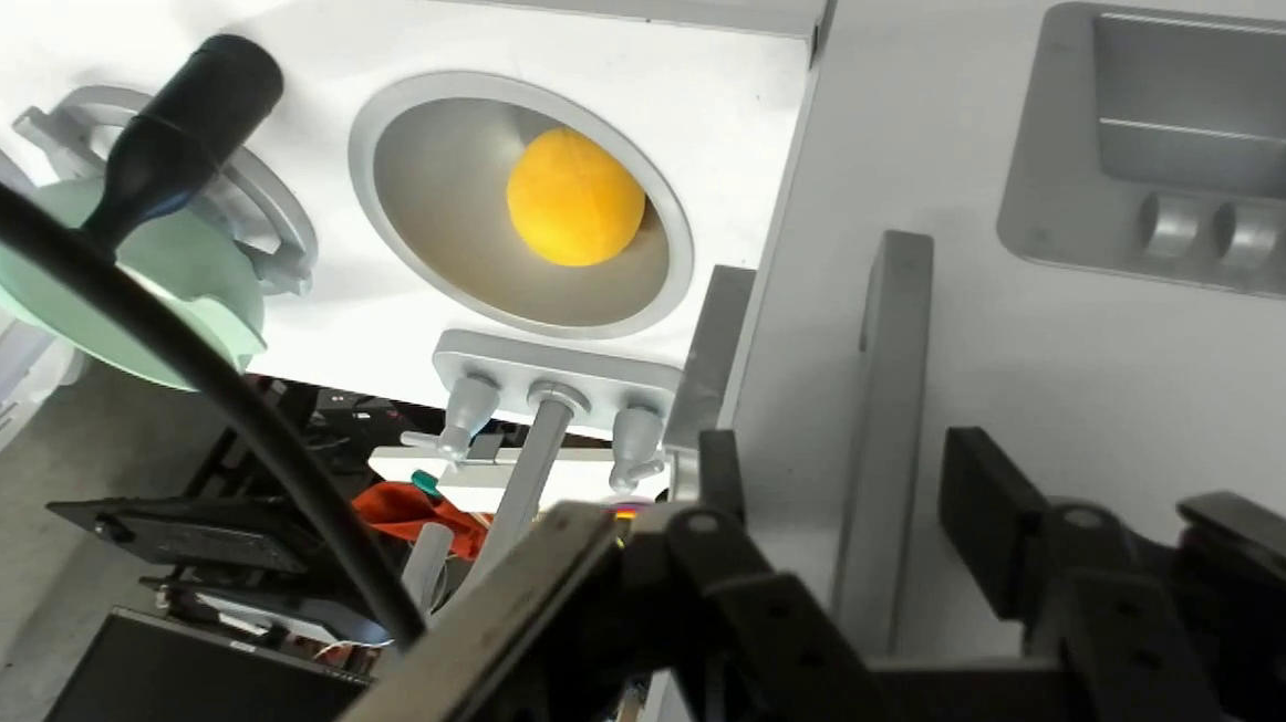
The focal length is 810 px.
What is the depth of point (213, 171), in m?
0.313
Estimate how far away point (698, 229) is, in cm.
35.3
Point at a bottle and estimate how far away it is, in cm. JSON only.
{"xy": [198, 123], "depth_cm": 30.8}
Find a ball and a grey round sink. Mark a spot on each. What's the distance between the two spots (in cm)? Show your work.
Ball: pixel (576, 197), depth ~ 37.1 cm
Grey round sink: pixel (441, 199), depth ~ 39.8 cm
Gap across the image ~ 7.1 cm
Depth gap = 39.8 - 37.1 = 2.7 cm
Distance = sqrt(gap across the image**2 + depth gap**2) = sqrt(7.1**2 + 2.7**2) = 7.6 cm
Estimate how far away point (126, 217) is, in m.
0.292
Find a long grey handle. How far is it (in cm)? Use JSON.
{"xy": [889, 420], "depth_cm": 17.2}
